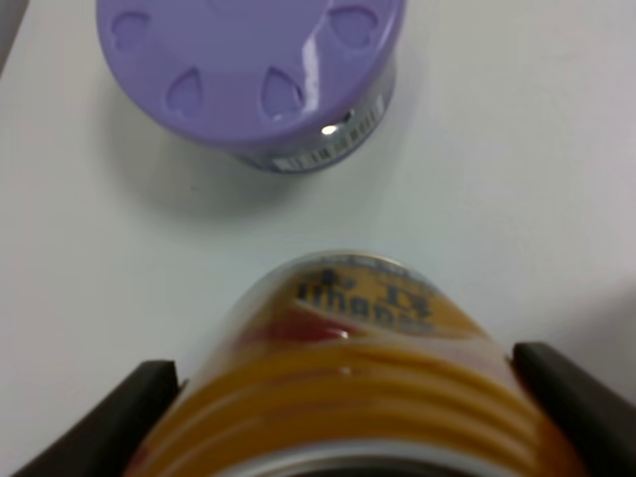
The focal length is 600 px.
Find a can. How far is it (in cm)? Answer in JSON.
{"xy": [281, 83], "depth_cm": 13.1}
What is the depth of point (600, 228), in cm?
16.2
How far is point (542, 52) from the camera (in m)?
0.172
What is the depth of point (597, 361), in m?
0.158
